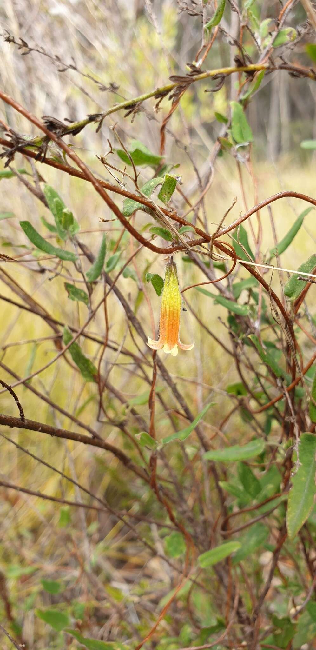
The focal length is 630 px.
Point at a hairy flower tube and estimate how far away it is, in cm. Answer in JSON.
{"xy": [169, 315], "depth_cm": 22.0}
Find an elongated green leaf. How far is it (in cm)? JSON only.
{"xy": [236, 452], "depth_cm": 27.8}
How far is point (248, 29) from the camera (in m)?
0.282
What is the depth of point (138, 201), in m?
0.205
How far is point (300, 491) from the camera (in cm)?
23.9
